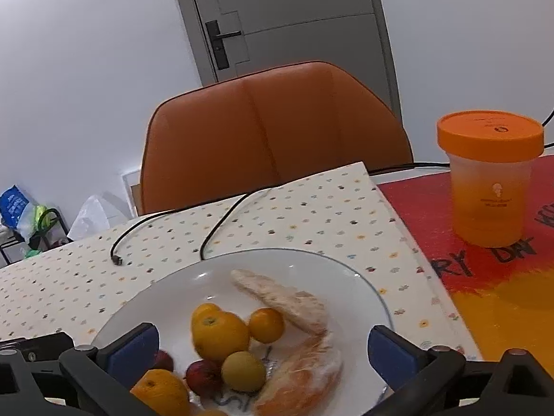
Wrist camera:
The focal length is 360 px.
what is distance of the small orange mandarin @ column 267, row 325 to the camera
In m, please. About 0.231 meters
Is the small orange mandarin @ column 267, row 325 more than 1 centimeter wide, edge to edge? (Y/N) Y
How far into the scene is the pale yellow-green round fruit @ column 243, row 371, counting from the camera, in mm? About 200 millimeters
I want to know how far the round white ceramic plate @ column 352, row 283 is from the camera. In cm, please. About 22.8 centimeters
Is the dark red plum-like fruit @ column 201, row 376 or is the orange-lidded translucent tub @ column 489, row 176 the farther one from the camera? The orange-lidded translucent tub
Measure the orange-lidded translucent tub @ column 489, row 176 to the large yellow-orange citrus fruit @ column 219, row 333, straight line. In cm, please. About 23.5 centimeters
